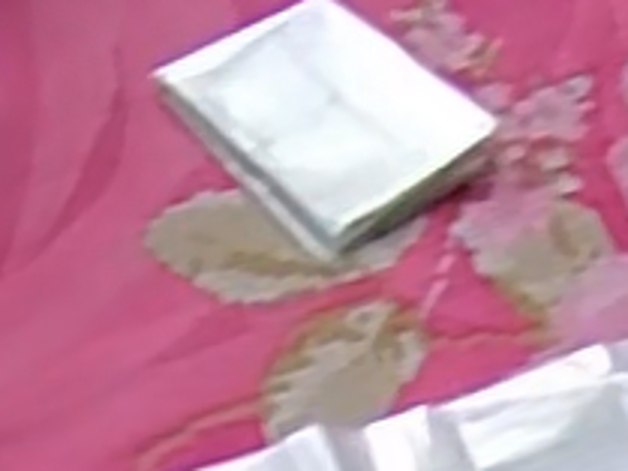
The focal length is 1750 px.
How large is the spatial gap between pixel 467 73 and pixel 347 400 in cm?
12.5

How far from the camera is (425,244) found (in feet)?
1.607

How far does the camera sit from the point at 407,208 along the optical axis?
49.8 cm

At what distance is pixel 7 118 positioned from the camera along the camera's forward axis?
1.710ft

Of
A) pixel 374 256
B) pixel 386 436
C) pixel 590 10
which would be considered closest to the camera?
pixel 386 436

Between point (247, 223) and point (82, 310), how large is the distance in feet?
0.173

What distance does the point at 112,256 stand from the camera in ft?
1.601

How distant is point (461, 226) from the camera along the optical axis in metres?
0.494

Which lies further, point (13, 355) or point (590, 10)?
point (590, 10)

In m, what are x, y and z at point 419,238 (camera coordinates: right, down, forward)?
(0.030, 0.001, 0.492)

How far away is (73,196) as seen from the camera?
0.504m

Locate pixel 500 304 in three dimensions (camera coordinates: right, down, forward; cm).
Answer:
(5.1, 1.9, 47.6)

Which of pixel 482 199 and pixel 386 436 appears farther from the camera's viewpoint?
pixel 482 199

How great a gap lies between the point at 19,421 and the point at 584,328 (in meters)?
0.152

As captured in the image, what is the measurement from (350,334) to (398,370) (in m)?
0.017

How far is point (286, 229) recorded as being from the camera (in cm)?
49.2

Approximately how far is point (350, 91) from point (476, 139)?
0.040 m

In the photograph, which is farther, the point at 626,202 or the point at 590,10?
the point at 590,10

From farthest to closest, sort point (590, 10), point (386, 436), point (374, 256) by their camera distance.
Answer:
1. point (590, 10)
2. point (374, 256)
3. point (386, 436)

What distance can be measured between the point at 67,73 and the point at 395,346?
0.139m

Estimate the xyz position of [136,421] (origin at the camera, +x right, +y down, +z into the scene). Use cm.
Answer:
(-4.6, 4.8, 45.5)

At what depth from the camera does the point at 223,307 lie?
47.6 centimetres

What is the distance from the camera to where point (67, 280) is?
48.3cm
